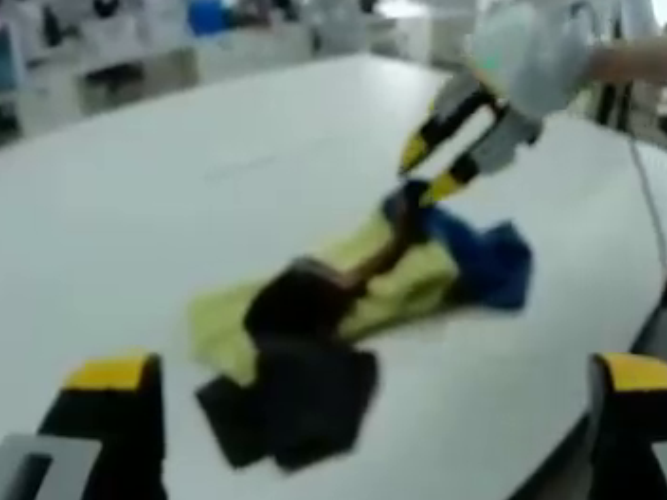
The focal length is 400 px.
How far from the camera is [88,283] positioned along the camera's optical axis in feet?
1.374

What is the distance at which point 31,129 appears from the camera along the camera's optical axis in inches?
69.05

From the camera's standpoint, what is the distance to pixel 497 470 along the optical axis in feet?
0.773

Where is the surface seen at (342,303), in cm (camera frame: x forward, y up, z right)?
(34.2, -4.6, 0.7)

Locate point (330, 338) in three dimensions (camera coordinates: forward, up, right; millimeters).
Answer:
(335, -74, -3)

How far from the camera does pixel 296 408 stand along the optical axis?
11.06 inches

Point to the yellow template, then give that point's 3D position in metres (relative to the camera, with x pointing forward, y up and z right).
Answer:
(387, 277), at (0.363, -0.025, 0.048)

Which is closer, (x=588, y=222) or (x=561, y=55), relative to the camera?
(x=561, y=55)

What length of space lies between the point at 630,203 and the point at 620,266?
6.46 inches

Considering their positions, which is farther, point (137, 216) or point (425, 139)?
point (137, 216)

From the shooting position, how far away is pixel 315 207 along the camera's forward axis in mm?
524

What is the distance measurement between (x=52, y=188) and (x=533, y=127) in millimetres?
768

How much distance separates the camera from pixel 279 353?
29.4cm

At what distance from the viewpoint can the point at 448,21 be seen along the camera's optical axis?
3579mm

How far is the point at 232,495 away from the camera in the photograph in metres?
0.238

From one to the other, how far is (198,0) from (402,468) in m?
2.658

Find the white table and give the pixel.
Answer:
(18, 239)

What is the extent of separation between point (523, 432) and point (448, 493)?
7.5cm

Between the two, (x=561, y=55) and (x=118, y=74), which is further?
(x=118, y=74)

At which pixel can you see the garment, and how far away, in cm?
[321, 324], 33.2 cm
